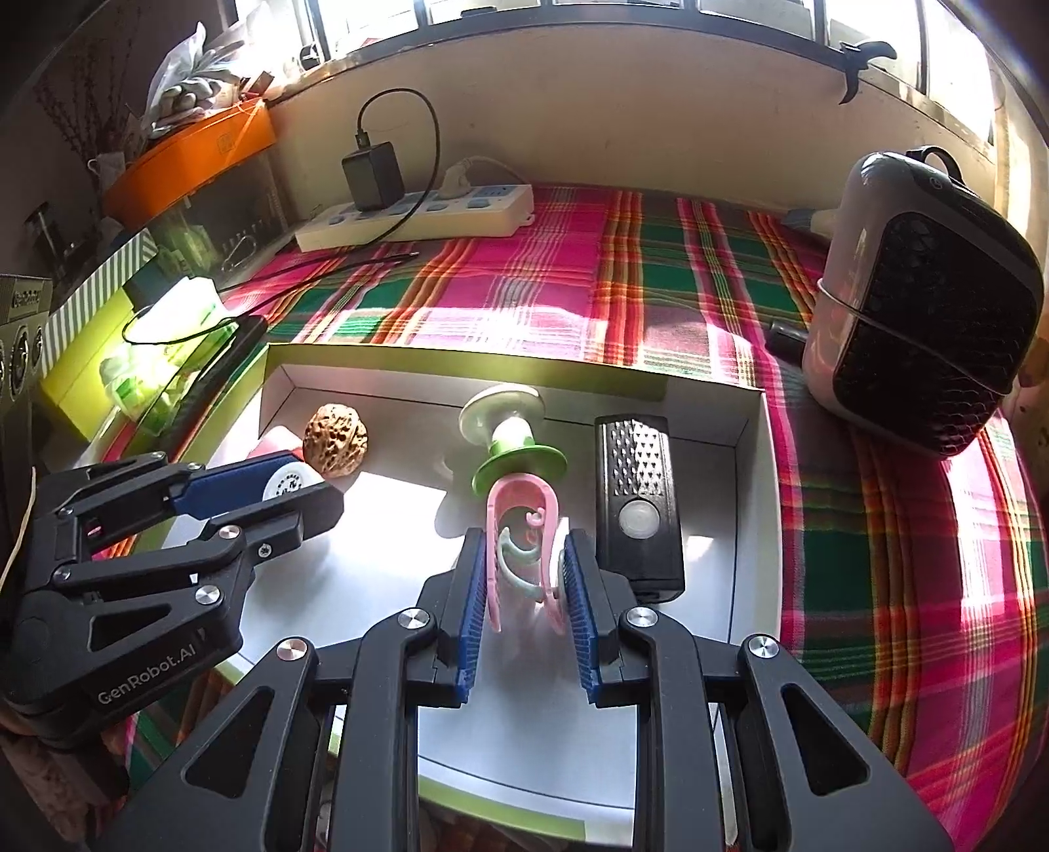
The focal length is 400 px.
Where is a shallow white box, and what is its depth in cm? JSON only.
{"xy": [754, 472], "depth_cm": 12.6}
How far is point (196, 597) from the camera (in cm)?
6.9
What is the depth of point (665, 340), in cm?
20.2
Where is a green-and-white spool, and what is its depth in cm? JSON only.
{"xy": [512, 436], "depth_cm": 13.7}
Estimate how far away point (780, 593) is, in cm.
8.5
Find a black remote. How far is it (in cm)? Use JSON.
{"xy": [640, 505], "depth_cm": 12.2}
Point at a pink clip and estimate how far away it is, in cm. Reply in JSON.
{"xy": [522, 525], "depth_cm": 12.7}
